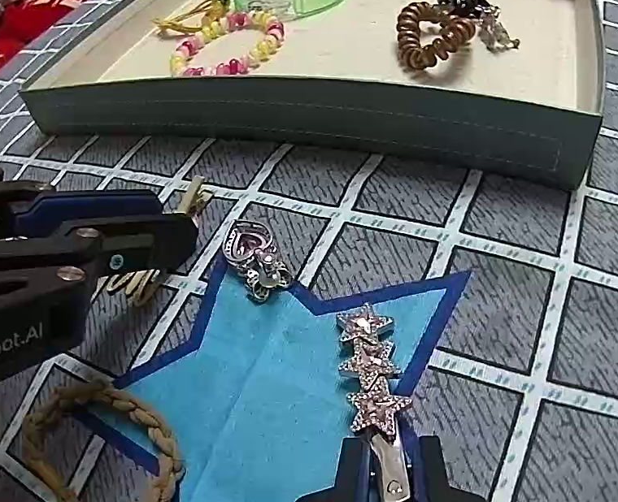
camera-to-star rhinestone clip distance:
13.5 cm.
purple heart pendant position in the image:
257,254
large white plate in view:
Nope.
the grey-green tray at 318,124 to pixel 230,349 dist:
9.5 cm.
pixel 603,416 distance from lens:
11.4 cm.
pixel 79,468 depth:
13.6 cm.
